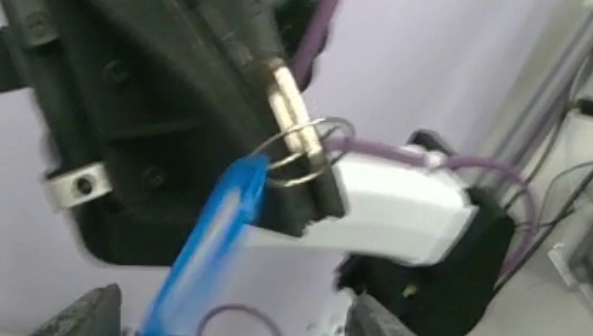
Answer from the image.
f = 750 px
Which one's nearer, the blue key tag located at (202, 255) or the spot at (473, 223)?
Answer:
the blue key tag located at (202, 255)
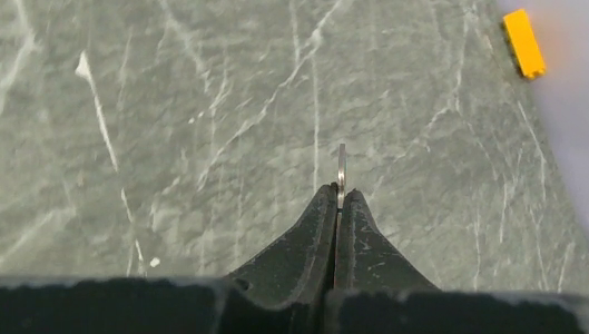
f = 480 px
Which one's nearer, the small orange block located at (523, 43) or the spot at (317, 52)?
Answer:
the spot at (317, 52)
